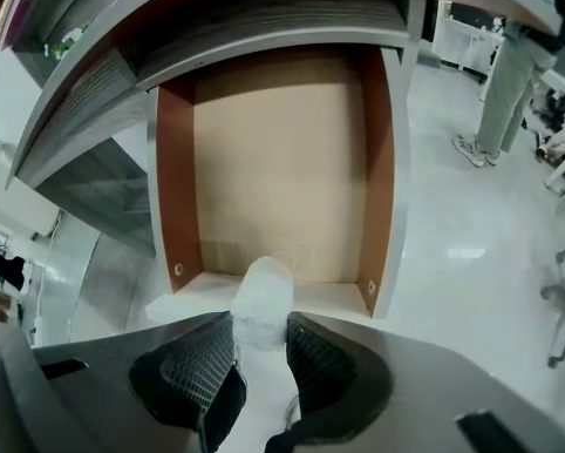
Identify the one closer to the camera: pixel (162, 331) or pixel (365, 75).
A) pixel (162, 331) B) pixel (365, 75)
A) pixel (162, 331)
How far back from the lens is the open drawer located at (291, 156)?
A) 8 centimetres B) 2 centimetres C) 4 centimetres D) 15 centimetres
D) 15 centimetres
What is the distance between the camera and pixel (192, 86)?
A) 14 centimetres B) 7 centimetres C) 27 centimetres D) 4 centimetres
A) 14 centimetres
